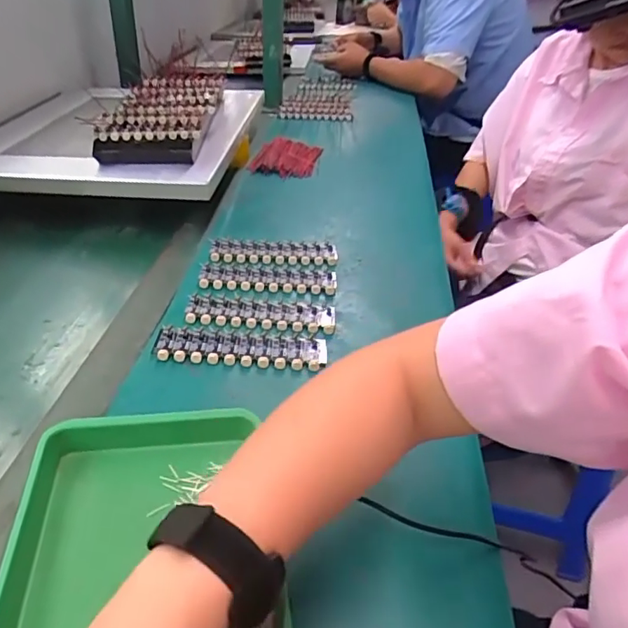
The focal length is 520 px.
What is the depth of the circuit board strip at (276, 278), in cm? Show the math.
Endpoints: (198, 275), (337, 283)
True size ≈ 15.9 cm
Size in pixels = √((337 − 198)² + (283 − 275)²) = 139 px
Depth = focal length × true size / size in pixels = 520 × 15.9 / 139 = 59.5 cm
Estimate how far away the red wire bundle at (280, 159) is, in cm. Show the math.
Endpoints: (248, 168), (322, 149)
True size ≈ 13.4 cm
Size in pixels = √((322 − 248)² + (168 − 149)²) = 76 px
Depth = focal length × true size / size in pixels = 520 × 13.4 / 76 = 91.7 cm
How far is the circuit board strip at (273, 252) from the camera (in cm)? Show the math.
Endpoints: (210, 250), (337, 254)
True size ≈ 15.7 cm
Size in pixels = √((337 − 210)² + (254 − 250)²) = 127 px
Depth = focal length × true size / size in pixels = 520 × 15.7 / 127 = 64.3 cm
